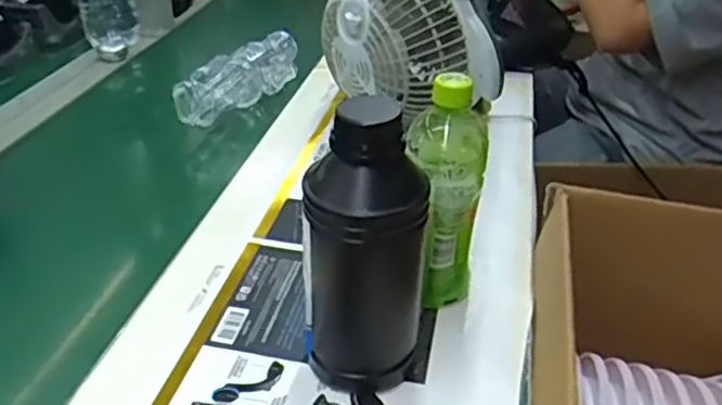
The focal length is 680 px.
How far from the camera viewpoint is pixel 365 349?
0.513m

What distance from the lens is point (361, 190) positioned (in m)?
0.441

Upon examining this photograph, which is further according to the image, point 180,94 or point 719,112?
point 719,112

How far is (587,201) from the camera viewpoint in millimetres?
686

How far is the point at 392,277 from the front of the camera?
19.14 inches

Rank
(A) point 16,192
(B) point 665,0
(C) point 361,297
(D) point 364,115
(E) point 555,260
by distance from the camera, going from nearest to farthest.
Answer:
(D) point 364,115, (C) point 361,297, (E) point 555,260, (A) point 16,192, (B) point 665,0

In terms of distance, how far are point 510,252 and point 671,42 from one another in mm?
481

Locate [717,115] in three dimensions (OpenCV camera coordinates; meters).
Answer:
(0.568, -0.139, 1.081)

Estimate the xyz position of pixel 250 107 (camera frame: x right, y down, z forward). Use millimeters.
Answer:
(-159, -137, 976)

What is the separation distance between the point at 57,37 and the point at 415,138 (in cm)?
85.4

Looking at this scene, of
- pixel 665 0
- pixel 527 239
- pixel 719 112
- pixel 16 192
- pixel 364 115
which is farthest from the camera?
pixel 719 112

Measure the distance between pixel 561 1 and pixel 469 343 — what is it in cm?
77.9

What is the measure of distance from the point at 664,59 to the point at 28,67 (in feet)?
3.235

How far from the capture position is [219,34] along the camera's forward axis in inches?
56.84

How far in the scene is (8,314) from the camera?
2.369 ft

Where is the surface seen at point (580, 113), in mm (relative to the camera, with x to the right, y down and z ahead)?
(406, -165, 1253)

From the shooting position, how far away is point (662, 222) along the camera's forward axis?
25.84 inches

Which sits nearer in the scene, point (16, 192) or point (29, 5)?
point (16, 192)

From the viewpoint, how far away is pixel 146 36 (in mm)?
1171

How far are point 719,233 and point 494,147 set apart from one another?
262 mm

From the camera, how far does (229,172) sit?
0.849 meters

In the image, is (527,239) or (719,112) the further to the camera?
(719,112)

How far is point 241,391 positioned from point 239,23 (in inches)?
45.75
